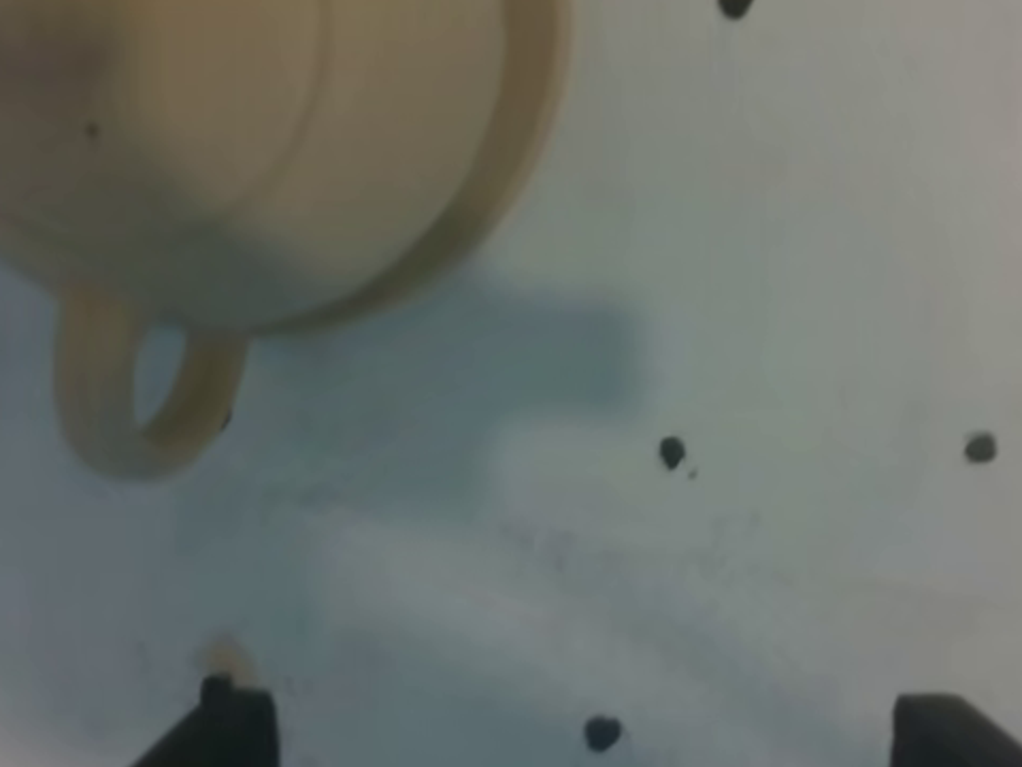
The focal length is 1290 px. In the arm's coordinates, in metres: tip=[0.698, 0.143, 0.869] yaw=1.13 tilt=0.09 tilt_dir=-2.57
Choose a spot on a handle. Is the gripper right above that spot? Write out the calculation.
Handle: at (116, 435)
Spot straight below the gripper: (611, 350)
Offset right in the image ≈ -0.091 m
Offset up in the image ≈ -0.016 m
Image right, in the arm's axes = (cos(yaw), sin(yaw)) = (cos(1.13), sin(1.13)) = (0.427, 0.904)
Image up, in the arm's axes = (-sin(yaw), cos(yaw)) = (-0.904, 0.427)
Move = offset right × image right + offset up × image up = -0.091 × (0.427, 0.904) + (-0.016) × (-0.904, 0.427) = (-0.024, -0.089) m
New position = tip + move = (0.698, 0.143) + (-0.024, -0.089) = (0.674, 0.054) m
Length of the move = √((-0.024)² + (-0.089)²) = 0.092 m
Lined up (within 0.02 m)? 0.092 ≥ 0.02, so no
